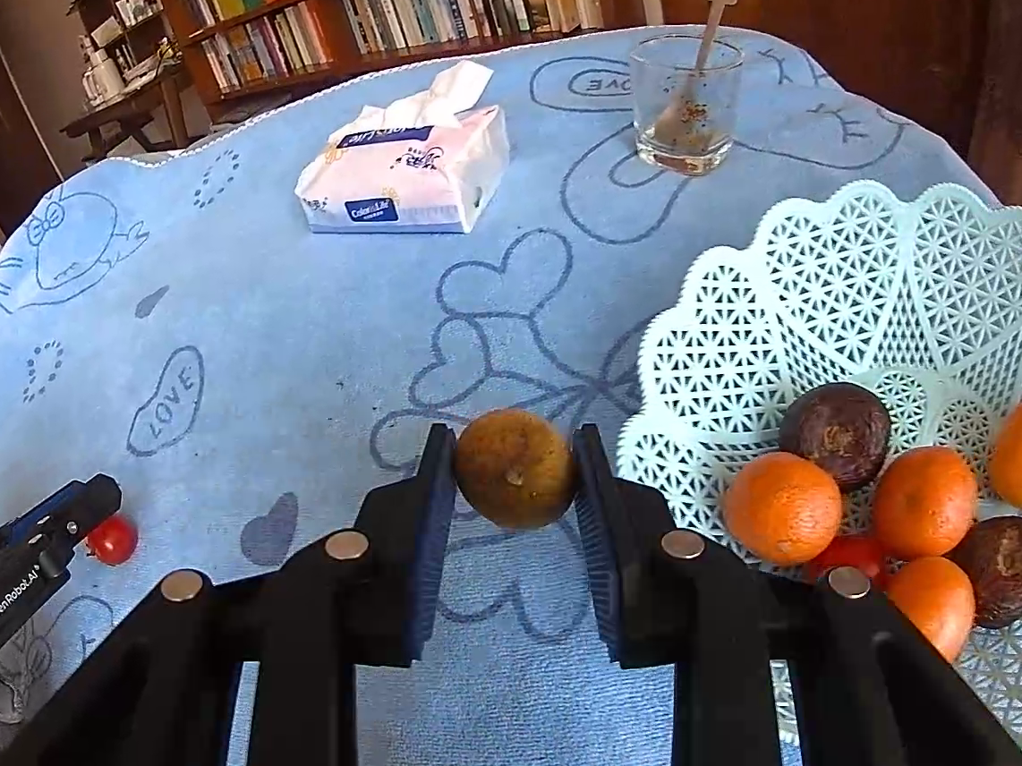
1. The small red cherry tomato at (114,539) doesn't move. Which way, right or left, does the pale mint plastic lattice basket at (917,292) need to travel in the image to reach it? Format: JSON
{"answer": "left"}
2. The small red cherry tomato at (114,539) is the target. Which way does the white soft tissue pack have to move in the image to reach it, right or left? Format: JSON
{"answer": "left"}
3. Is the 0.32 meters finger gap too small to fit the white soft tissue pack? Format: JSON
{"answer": false}
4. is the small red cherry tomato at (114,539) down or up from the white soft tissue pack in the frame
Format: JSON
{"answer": "down"}
